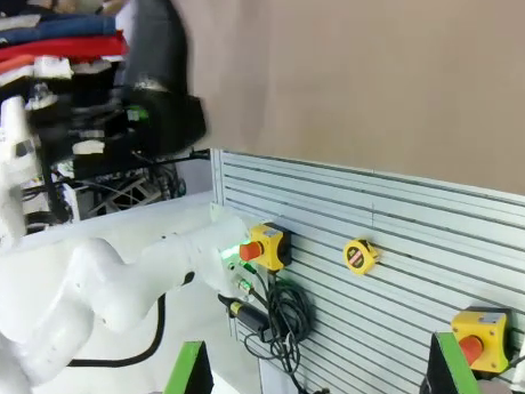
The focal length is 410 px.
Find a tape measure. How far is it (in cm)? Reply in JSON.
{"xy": [360, 254], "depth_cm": 70.7}
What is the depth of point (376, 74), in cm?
44.9
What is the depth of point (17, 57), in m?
1.26
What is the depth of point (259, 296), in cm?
92.7
